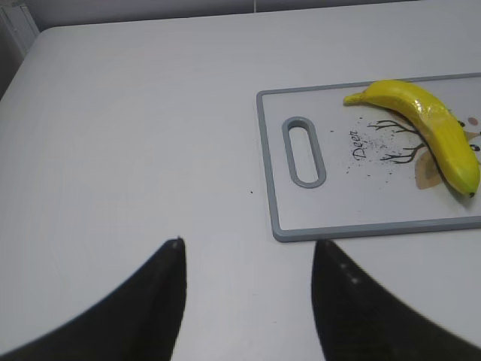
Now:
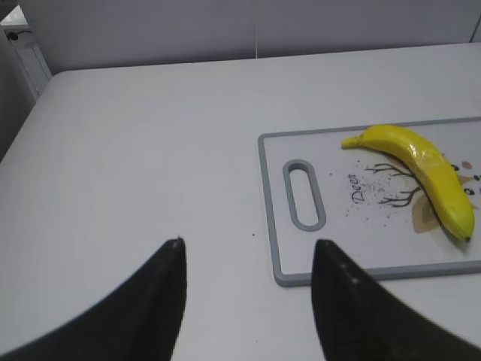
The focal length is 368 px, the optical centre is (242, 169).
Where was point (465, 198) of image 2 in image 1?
[471, 154]
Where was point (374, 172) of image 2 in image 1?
[377, 129]
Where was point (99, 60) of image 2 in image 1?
[89, 15]
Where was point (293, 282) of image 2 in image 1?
[292, 237]
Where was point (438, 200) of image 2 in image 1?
[442, 155]
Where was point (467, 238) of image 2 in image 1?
[472, 193]
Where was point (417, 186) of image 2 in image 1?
[421, 142]
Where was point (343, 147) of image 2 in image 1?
[345, 103]
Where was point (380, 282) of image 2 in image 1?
[380, 238]
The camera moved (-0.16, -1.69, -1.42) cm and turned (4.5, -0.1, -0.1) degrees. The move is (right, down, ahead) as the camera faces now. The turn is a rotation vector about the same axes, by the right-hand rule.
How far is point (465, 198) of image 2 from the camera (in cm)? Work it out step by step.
Match in image 1: (471, 154)
Lens distortion: small
Corrected for the turn = (471, 154) rotated by (-4.5, 0.1, 0.1) degrees = (472, 183)
Disparity in y = 183 − 198 = -15 px
Pixels from centre = 183 − 169 = 14 px
Depth = (focal length × move down − pixels from centre × move ahead) ÷ disparity = (368 × (-1.69) − 14 × (-1.42)) ÷ (-15) = (-621.92 − (-19.88)) ÷ (-15) = -602.04 ÷ (-15) = 40.1 cm
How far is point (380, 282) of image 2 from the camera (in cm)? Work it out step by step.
Match in image 1: (380, 238)
Lens distortion: small
Corrected for the turn = (380, 238) rotated by (-4.5, 0.1, 0.1) degrees = (383, 269)
Disparity in y = 269 − 282 = -13 px
Pixels from centre = 269 − 169 = 100 px
Depth = (focal length × move down − pixels from centre × move ahead) ÷ disparity = (368 × (-1.69) − 100 × (-1.42)) ÷ (-13) = (-621.92 − (-142)) ÷ (-13) = -479.92 ÷ (-13) = 36.9 cm
